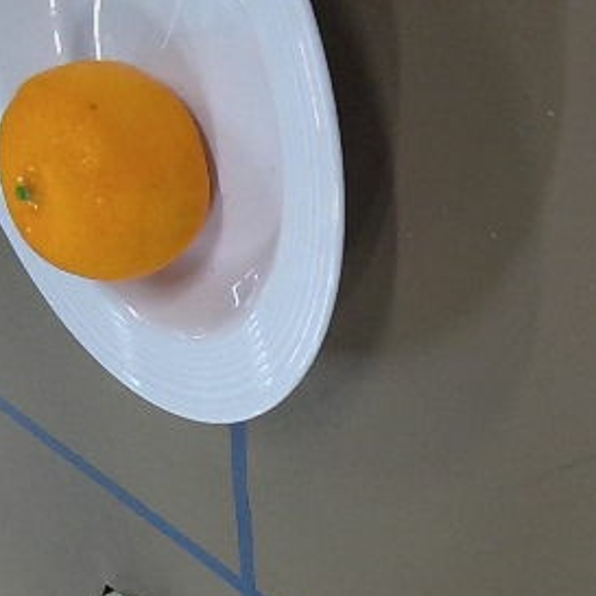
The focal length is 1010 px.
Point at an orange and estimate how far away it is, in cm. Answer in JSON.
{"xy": [101, 149], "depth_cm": 31.8}
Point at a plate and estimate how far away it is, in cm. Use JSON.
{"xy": [212, 339], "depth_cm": 34.8}
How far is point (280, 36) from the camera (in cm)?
25.8
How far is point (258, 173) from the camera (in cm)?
33.2
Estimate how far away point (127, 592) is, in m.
0.582
